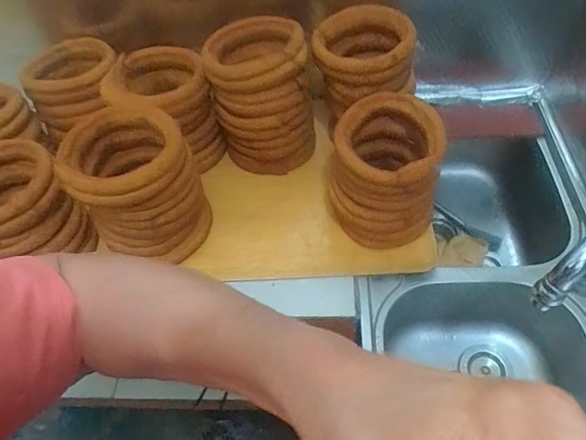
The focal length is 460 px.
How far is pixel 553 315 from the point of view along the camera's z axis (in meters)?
0.694

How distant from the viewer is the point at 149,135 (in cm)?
73.8

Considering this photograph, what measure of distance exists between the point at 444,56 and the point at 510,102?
0.577 feet

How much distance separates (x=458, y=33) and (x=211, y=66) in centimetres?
55.2

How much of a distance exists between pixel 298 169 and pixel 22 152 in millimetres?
454

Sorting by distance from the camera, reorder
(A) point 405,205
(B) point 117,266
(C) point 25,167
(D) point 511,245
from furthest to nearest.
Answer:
(D) point 511,245 → (C) point 25,167 → (A) point 405,205 → (B) point 117,266

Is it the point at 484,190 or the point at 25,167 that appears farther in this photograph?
the point at 484,190

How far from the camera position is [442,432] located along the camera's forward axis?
0.411 ft

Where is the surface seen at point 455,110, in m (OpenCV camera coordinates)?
(0.355, -0.239, 0.997)

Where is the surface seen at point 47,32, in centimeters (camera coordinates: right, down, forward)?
(-54.0, -41.3, 103.6)

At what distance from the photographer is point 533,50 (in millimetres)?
980

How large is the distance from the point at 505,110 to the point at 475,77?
0.142 m

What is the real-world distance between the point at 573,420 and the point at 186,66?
88.8cm

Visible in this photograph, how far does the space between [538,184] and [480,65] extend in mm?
300

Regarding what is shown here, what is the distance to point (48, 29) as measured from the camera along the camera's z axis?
3.394 ft

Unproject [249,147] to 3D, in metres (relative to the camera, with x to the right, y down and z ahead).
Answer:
(-0.078, -0.130, 0.833)

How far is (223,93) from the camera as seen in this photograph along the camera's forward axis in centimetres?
78.2

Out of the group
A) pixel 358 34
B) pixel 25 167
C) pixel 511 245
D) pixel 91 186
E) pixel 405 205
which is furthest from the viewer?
pixel 511 245

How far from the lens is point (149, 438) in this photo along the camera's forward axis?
1.388 m

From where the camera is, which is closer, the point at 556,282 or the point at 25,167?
the point at 556,282

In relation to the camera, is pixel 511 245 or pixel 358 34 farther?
pixel 511 245

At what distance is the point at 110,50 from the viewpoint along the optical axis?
89.4 cm

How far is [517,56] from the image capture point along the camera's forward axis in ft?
3.293
